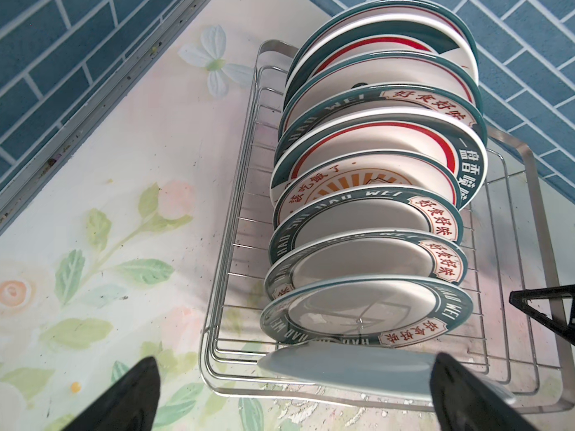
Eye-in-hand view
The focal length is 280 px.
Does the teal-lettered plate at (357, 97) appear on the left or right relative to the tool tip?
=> Right.
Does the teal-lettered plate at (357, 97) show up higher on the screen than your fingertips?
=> Yes.
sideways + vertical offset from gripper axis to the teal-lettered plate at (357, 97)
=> 6 cm right, 6 cm up.
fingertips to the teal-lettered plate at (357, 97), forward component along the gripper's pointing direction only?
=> 18 cm.
